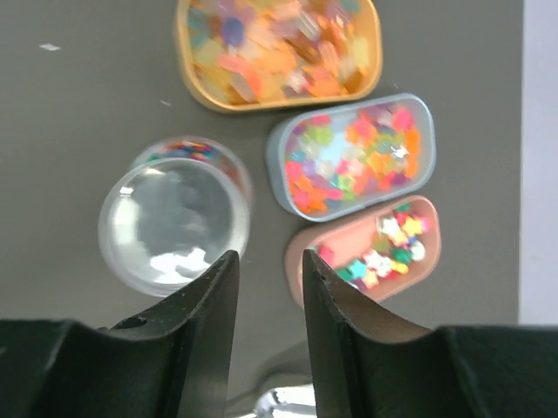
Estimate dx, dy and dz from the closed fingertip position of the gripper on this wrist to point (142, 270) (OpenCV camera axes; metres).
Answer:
(-0.080, 0.016, 0.059)

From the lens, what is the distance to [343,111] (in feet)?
1.169

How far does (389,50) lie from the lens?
386mm

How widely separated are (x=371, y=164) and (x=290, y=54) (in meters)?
0.144

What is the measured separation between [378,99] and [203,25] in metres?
0.183

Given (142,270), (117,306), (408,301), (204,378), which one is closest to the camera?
(204,378)

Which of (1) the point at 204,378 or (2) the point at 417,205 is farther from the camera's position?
(2) the point at 417,205

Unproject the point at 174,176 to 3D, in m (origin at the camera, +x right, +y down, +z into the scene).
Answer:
(-0.065, -0.022, 0.215)

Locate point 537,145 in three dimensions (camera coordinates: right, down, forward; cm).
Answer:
(38.4, -9.8, 50.1)

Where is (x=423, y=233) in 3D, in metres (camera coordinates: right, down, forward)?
(0.174, 0.026, 0.411)

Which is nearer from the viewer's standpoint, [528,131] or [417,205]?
[417,205]

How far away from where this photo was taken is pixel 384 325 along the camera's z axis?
0.243 ft

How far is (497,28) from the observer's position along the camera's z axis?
45.4 cm

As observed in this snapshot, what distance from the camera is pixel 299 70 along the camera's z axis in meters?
0.325

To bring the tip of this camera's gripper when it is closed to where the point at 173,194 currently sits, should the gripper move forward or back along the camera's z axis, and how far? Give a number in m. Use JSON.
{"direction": "forward", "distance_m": 0.066}

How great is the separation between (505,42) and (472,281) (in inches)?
13.51

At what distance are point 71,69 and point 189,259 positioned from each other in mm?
182

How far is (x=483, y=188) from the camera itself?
1.607ft

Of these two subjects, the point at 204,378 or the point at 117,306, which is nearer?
the point at 204,378

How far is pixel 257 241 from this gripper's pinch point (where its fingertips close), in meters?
0.206

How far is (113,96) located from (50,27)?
0.062 meters

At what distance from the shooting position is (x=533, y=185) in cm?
51.8

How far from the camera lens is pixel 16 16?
0.809ft

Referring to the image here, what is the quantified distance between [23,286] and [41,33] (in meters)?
0.198

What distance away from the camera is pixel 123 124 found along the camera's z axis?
28.6 cm

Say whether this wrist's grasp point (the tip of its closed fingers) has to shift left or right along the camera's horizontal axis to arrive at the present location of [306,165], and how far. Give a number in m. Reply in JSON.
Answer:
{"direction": "right", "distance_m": 0.032}

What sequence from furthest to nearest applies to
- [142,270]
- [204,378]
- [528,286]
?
[528,286] → [142,270] → [204,378]
